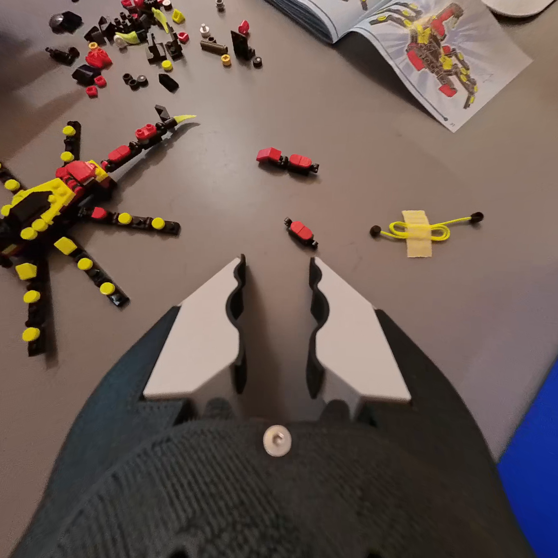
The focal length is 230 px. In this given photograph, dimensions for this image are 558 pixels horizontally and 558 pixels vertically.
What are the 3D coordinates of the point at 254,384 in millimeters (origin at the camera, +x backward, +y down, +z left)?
(-139, 63, 15)

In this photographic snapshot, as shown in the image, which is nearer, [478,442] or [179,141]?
[478,442]

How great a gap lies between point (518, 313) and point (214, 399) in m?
0.185

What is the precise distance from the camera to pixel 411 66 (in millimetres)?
182

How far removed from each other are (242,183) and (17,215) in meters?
0.142

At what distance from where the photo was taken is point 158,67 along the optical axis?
7.99 inches

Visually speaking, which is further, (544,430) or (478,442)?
(544,430)

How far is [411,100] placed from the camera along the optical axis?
187 millimetres

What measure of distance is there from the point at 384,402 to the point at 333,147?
17.7 centimetres

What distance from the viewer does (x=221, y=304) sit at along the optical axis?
9.4cm

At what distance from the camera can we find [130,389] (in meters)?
0.064

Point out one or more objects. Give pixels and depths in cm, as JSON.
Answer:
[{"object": "pale tape strip", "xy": [418, 231], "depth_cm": 15.7}]

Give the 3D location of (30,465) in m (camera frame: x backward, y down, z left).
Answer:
(-0.131, 0.105, 0.139)

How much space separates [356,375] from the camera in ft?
0.220

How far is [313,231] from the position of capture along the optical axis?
0.162 metres

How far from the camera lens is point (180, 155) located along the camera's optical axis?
0.591 feet

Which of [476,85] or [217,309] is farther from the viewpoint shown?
[476,85]

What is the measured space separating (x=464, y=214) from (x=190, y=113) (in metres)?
0.221
